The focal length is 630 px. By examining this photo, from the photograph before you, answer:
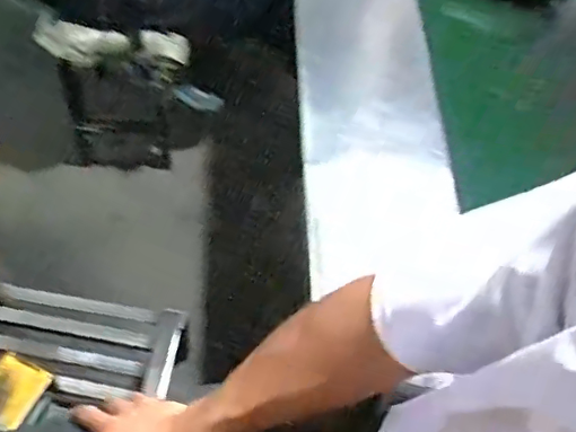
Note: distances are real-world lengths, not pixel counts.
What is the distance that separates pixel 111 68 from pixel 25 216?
1.773 feet

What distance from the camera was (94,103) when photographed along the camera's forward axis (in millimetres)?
1638

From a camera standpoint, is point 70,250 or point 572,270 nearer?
point 572,270

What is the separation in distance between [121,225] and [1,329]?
0.71m

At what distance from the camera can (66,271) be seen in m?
1.87

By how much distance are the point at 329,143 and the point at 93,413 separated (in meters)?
0.64

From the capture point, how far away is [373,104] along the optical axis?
41.11 inches

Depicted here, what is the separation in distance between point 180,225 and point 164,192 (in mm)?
127

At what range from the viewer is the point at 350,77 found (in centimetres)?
110.0

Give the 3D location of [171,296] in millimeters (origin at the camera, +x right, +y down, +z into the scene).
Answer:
(-386, 264, 2055)

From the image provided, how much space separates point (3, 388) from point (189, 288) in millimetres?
1022

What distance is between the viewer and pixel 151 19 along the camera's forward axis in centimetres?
141.5

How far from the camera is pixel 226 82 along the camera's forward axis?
63.35 inches

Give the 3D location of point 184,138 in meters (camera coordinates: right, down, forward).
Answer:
(-0.287, -0.215, 1.723)

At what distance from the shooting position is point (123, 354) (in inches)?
49.07

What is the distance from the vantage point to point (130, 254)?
1.94m

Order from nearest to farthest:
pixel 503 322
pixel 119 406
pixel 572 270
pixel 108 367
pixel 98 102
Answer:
pixel 572 270, pixel 503 322, pixel 119 406, pixel 108 367, pixel 98 102

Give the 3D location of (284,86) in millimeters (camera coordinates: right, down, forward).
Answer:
(-12, -337, 1640)

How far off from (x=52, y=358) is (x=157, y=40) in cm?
68.5

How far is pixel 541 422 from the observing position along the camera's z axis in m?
0.33

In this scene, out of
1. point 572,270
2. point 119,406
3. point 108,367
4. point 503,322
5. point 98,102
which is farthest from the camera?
point 98,102

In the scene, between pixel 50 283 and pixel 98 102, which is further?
pixel 50 283

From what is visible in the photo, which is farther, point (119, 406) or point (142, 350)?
point (142, 350)
